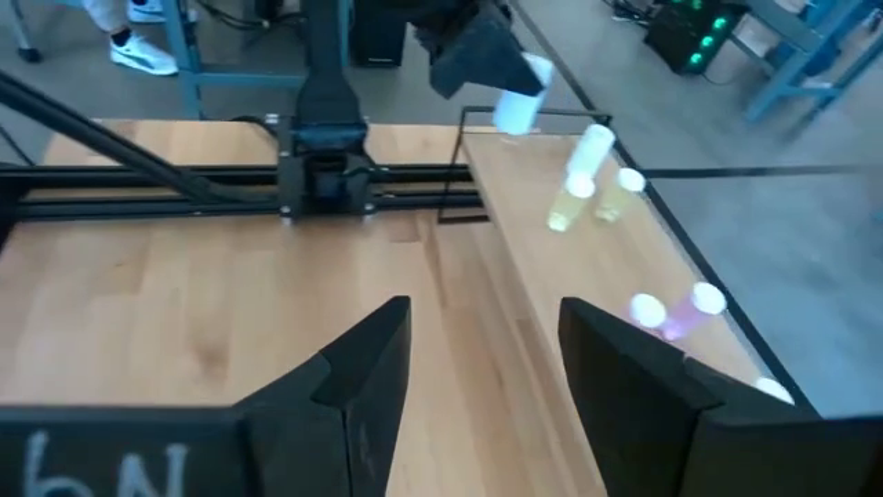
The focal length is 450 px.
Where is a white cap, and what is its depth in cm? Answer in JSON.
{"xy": [645, 308], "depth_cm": 34.4}
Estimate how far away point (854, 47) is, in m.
3.116
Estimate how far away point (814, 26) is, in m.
2.682
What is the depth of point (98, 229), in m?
0.526
